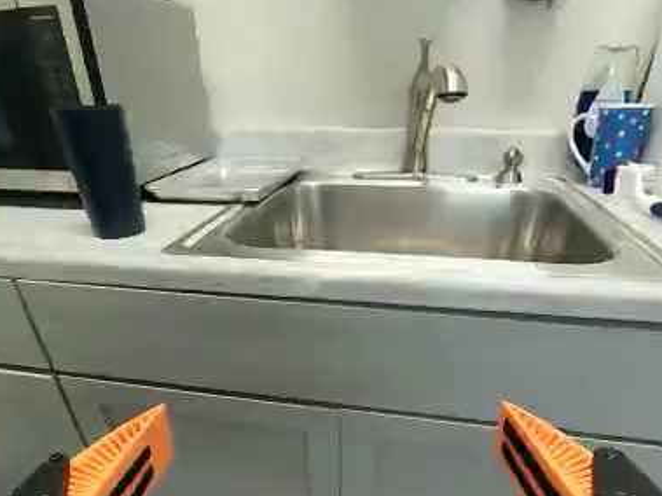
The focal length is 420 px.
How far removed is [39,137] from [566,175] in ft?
3.267

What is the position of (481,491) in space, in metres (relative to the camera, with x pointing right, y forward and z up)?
(0.212, 0.529, -0.342)

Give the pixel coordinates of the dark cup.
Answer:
[102,170]

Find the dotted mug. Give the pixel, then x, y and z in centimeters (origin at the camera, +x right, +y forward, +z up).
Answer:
(622, 138), at (52.3, 78.2, 19.1)

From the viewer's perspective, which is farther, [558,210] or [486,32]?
[486,32]

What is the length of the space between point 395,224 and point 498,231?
0.691ft

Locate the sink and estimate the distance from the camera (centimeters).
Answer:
[453, 219], 88.6 centimeters

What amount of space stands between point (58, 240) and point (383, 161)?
68.1cm

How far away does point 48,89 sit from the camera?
2.207ft

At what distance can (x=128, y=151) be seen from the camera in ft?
1.944

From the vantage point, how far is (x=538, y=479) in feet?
0.432

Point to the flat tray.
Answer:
(224,180)

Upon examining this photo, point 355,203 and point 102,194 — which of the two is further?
point 355,203

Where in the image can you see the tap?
(421, 110)

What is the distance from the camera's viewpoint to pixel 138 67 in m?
0.772

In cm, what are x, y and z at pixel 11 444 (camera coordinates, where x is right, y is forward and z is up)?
(-55.7, 66.7, -33.9)

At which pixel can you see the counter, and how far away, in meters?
(421, 292), 0.470 meters

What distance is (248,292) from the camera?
509mm

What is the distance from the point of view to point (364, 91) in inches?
39.60

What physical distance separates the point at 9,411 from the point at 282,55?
88.4cm

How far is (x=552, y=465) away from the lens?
0.125m

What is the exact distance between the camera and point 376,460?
1.791ft

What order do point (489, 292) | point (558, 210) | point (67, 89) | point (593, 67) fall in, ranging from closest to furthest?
point (489, 292) → point (67, 89) → point (558, 210) → point (593, 67)
